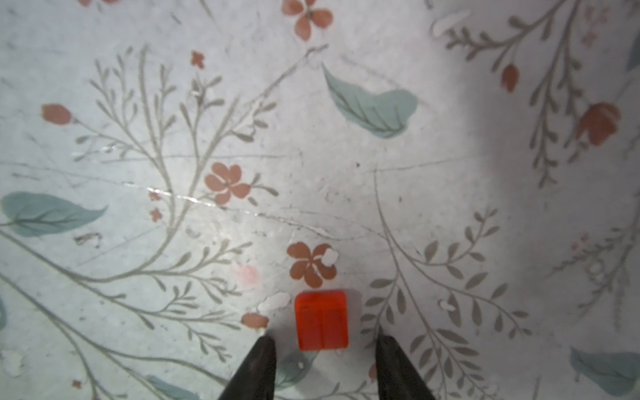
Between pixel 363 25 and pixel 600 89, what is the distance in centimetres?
7.0

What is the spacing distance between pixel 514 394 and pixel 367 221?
0.092 m

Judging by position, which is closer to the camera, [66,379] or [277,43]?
[277,43]

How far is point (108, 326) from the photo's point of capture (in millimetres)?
96

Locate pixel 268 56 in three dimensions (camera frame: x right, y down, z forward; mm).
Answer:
(-14, -36, 72)

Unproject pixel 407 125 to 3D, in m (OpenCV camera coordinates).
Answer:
(0.026, -0.020, 0.076)

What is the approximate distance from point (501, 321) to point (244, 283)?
0.304 ft

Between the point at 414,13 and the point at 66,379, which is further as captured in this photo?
the point at 66,379

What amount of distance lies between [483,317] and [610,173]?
2.28 inches

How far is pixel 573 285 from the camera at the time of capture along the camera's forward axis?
0.089 metres

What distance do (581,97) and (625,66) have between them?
0.013m

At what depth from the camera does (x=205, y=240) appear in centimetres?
8.7

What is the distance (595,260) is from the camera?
0.284 feet

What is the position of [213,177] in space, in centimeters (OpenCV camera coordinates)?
(-3.2, -0.6, 8.1)

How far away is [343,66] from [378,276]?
0.062 metres

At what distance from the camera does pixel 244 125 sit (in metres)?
0.077

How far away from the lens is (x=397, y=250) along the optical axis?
0.285 feet

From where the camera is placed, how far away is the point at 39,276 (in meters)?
0.091

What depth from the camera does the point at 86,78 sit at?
74mm

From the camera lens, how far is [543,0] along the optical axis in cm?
6.8
